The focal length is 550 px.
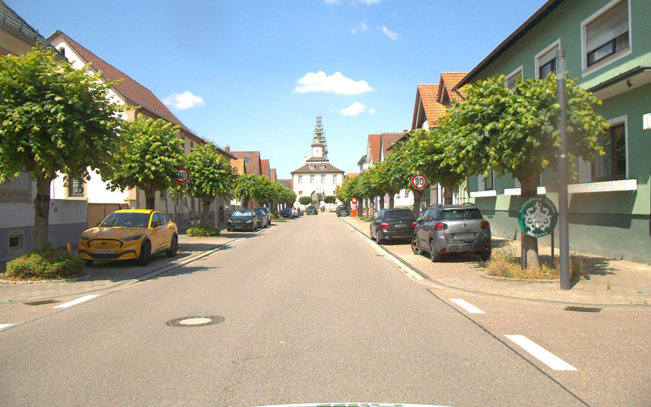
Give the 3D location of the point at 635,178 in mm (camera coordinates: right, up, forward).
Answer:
(7643, 523, 13727)

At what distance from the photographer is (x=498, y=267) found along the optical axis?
40.8ft

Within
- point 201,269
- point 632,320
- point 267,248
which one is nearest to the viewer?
point 632,320

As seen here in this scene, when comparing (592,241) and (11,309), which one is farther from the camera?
(592,241)

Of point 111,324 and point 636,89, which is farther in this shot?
point 636,89

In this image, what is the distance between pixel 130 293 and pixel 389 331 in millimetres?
6088

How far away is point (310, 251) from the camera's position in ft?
66.7

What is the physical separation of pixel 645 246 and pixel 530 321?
306 inches

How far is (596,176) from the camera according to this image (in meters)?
16.5

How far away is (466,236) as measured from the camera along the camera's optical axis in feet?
51.7

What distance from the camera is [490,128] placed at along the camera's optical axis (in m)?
11.5

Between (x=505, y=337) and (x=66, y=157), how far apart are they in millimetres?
10653

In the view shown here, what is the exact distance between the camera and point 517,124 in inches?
449

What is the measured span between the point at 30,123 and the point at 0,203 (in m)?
7.10

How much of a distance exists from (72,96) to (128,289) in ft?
14.7

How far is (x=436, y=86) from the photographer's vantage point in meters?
40.8

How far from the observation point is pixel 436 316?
25.9ft

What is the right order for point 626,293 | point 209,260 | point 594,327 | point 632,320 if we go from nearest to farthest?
point 594,327
point 632,320
point 626,293
point 209,260

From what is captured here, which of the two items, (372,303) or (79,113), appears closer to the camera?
(372,303)

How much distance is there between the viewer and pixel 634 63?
45.8 feet

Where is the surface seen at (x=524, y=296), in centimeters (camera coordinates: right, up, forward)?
(356, -169, 1008)

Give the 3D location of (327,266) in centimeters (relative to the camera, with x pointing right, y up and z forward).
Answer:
(-10, -174, 1502)

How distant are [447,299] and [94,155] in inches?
344
